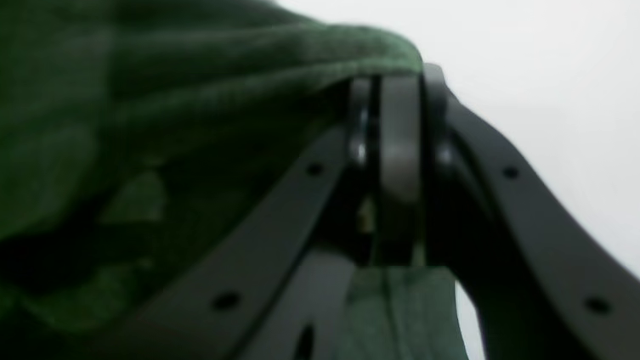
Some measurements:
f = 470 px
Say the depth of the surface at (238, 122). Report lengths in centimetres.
It's roughly 12.8 centimetres from the lens.

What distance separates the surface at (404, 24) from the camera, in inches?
6.0 inches or so.

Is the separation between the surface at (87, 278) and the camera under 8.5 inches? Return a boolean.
True

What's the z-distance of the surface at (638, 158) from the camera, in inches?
Roughly 7.6 inches from the viewpoint.

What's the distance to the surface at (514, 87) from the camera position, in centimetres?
17.0 centimetres from the camera.

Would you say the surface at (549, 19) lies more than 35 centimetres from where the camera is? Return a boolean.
False

